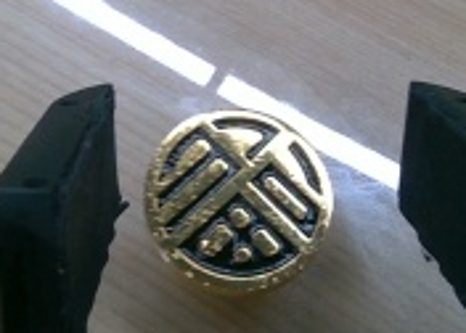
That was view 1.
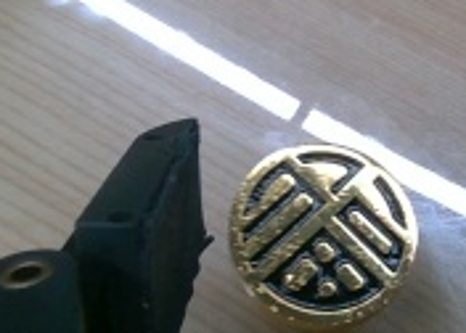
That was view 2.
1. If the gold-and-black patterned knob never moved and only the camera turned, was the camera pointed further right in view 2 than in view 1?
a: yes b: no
b
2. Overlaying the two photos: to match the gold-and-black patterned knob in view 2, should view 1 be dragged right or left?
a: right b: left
a
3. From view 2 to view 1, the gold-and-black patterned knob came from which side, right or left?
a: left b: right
b
